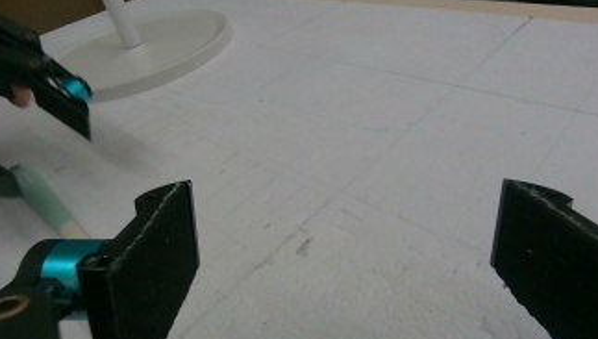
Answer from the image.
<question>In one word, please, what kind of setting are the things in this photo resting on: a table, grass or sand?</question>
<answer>Table</answer>
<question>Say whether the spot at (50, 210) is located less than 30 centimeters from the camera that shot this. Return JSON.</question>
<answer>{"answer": true}</answer>
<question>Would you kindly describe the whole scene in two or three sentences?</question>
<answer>Two dark gripper jaws reach in from the lower left and right over a pale, mostly empty surface marked with faint lines. At the upper left there is a round base with an upright post, and another dark device with a shiny blue part is beside it. Below that device, a pale green, stick-like object is partly in view at the left edge.</answer>
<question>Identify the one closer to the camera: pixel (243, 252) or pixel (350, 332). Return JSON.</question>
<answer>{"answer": "pixel (350, 332)"}</answer>
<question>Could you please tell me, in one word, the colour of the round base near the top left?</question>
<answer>White</answer>
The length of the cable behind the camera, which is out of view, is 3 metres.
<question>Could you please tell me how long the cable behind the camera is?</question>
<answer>The cable behind the camera is 3 metres long.</answer>
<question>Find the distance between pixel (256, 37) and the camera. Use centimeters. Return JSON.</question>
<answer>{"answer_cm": 41.6}</answer>
